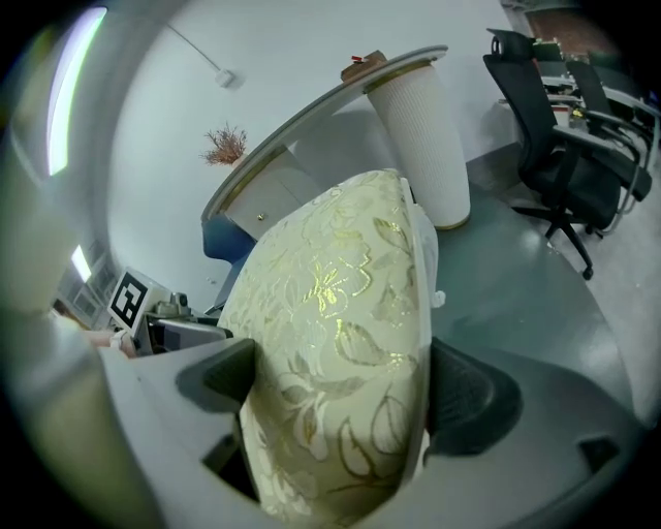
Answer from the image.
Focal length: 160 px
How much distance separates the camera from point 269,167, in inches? 18.5 inches
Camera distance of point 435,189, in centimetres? 58.9 centimetres
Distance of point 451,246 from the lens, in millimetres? 657 millimetres
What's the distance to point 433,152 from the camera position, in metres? 0.464 metres
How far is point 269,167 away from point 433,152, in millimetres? 611 millimetres
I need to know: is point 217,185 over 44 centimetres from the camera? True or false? true
